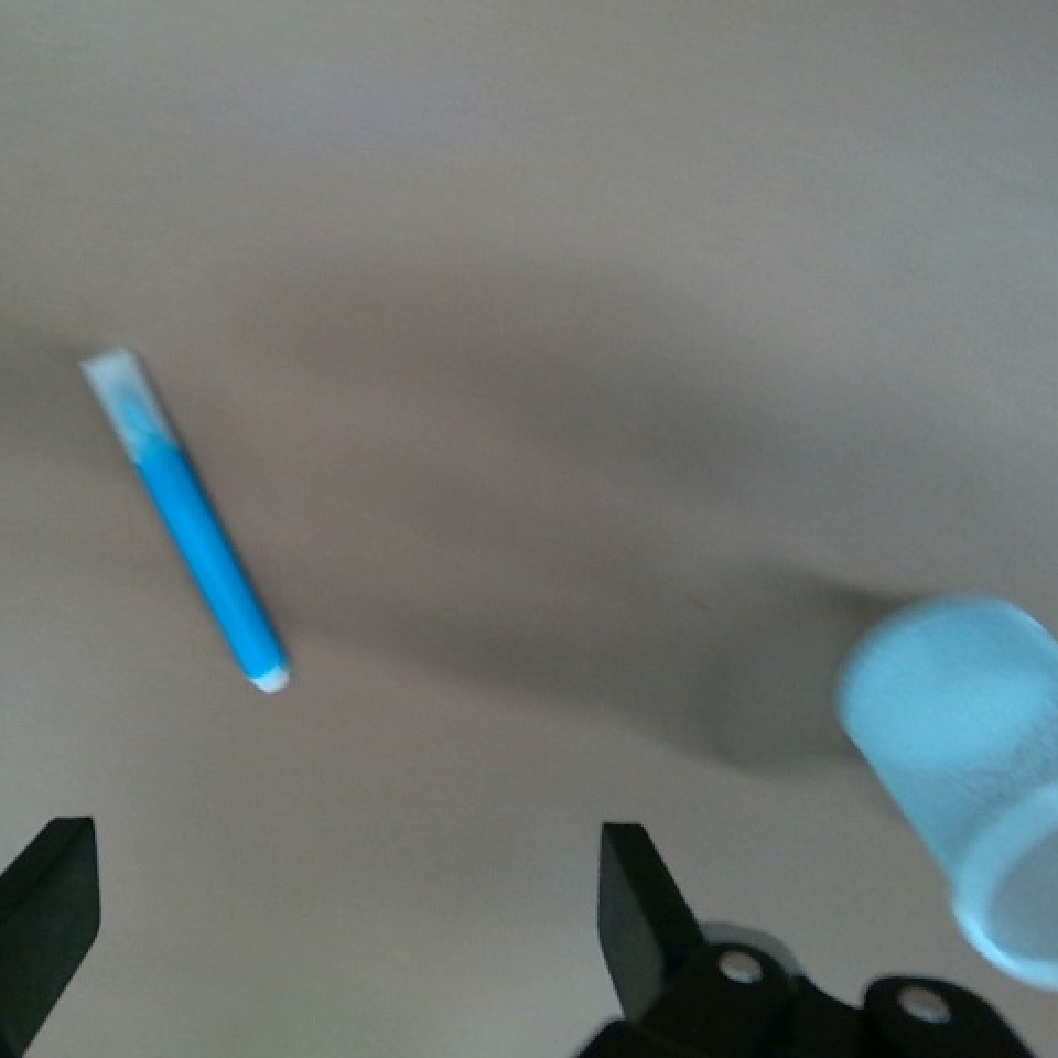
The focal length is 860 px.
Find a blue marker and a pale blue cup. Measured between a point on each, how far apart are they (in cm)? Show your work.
Blue marker: pixel (113, 373), depth ~ 27.4 cm
Pale blue cup: pixel (986, 728), depth ~ 26.9 cm
Offset across the image ~ 30.1 cm
Depth offset = 27.4 - 26.9 = 0.5 cm
Straight-line distance = sqrt(offset across the image**2 + depth offset**2) = sqrt(30.1**2 + 0.5**2) = 30.1 cm
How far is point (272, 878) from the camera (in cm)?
37.6
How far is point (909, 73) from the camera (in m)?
0.240
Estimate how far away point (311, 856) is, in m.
0.370
